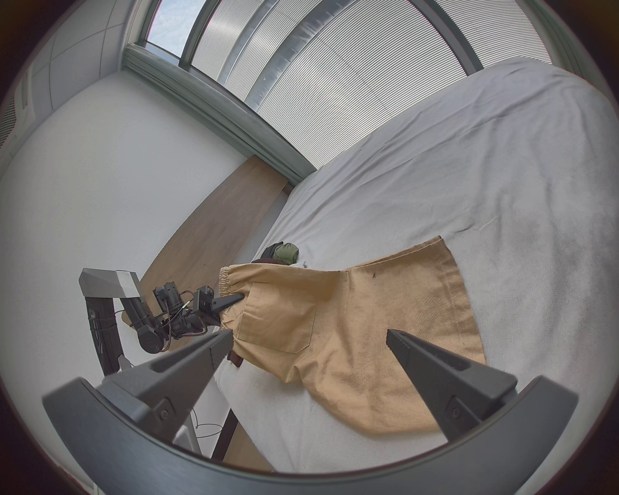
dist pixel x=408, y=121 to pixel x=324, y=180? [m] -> Straight line: 0.53 m.
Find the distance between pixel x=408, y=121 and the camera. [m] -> Roughly 0.58 m from the viewpoint.
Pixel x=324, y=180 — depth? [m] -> 0.91 m.
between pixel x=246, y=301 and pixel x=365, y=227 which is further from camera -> Pixel x=365, y=227, I'd say.
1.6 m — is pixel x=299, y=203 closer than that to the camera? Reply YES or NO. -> YES
